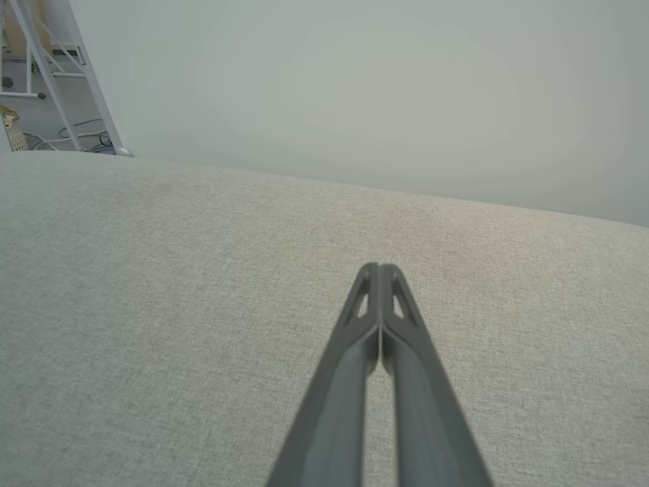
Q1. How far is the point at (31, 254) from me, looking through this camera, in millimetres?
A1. 340 mm

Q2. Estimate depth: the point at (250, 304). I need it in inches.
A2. 11.1 in

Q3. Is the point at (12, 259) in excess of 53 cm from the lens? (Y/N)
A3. N

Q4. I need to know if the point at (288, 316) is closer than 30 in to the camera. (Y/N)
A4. Y

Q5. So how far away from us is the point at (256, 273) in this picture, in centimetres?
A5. 30.8 cm

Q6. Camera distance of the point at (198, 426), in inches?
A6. 8.4 in

